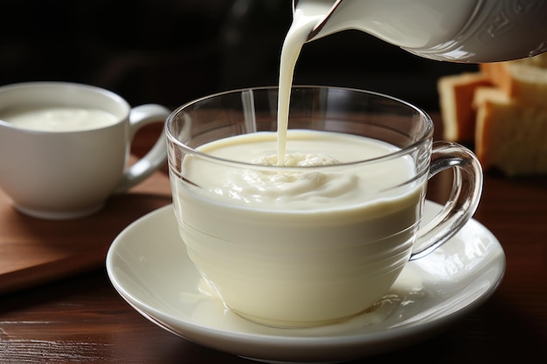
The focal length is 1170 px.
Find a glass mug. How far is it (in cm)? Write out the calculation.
Pixel: (310, 207)
Endpoints: (174, 202), (481, 191)
Apparent size = sqrt((481 - 174)^2 + (202 - 191)^2) = 307 px
Real size: about 11.4 cm
Distance = focal length * real size / apparent size = 1170 * 11.4 / 307 = 43.4 cm
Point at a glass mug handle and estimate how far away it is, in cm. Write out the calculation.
Pixel: (456, 197)
Endpoints: (424, 256), (466, 147)
Apparent size = sqrt((466 - 424)^2 + (256 - 147)^2) = 117 px
Real size: about 4.7 cm
Distance = focal length * real size / apparent size = 1170 * 4.7 / 117 = 47.0 cm
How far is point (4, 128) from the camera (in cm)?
55.4
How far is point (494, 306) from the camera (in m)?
0.479
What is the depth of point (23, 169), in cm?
55.8
